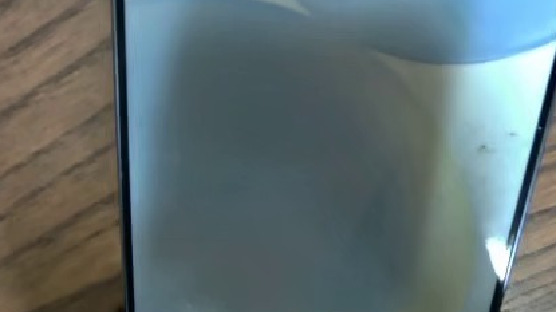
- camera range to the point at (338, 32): 7.4 centimetres.
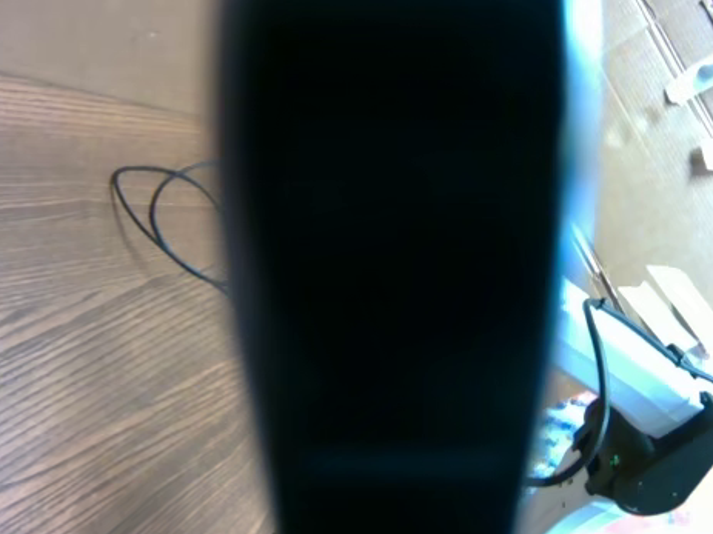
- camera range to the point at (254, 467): 56.3 centimetres.
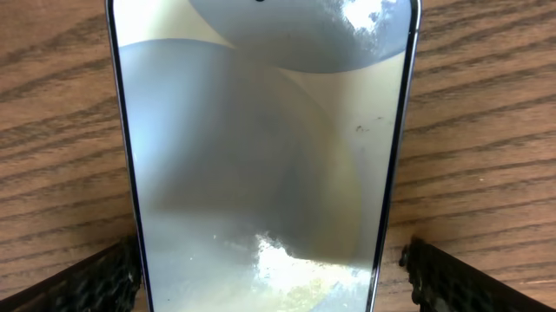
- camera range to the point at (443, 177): 8.7 centimetres.
